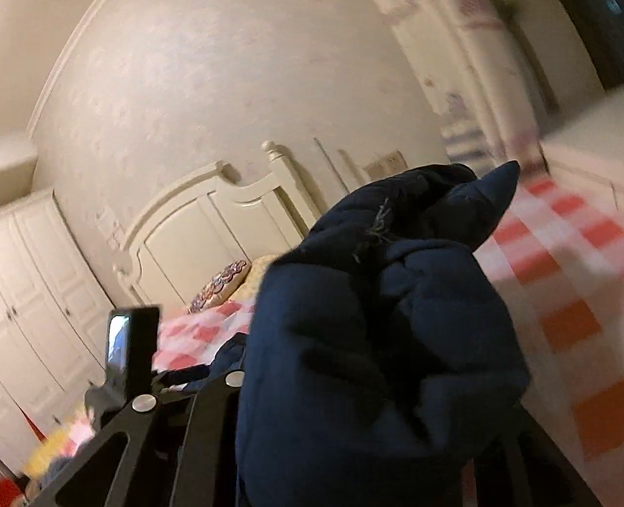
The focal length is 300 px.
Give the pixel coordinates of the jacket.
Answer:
[383, 316]

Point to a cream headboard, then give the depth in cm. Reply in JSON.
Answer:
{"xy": [211, 217], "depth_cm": 148.5}

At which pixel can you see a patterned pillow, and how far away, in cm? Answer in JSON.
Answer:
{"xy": [221, 286], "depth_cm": 122.9}

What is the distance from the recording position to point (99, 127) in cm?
147.6

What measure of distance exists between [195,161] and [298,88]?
643 millimetres

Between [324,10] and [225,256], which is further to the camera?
[225,256]

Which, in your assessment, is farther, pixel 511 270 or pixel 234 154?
pixel 234 154

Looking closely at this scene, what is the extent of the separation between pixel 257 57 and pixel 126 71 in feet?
2.824

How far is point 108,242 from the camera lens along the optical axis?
6.149ft

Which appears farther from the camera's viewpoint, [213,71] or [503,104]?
[213,71]

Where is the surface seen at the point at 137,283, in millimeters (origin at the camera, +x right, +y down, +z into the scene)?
(-1224, 216, 1870)

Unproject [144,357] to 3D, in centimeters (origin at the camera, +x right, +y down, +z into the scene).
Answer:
(-14.1, 8.8, 21.7)

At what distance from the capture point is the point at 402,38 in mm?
789

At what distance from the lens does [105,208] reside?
5.724 ft

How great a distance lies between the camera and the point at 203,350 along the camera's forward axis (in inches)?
25.50

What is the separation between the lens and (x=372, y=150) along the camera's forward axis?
1210 millimetres

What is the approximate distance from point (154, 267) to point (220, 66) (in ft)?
4.115

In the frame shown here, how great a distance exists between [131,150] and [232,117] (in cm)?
72.5

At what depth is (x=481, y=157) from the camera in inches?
31.51

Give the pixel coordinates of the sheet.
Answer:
(603, 316)

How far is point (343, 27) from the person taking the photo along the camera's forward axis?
1000 millimetres

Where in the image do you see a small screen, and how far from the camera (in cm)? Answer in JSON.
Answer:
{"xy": [133, 350], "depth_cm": 21.1}
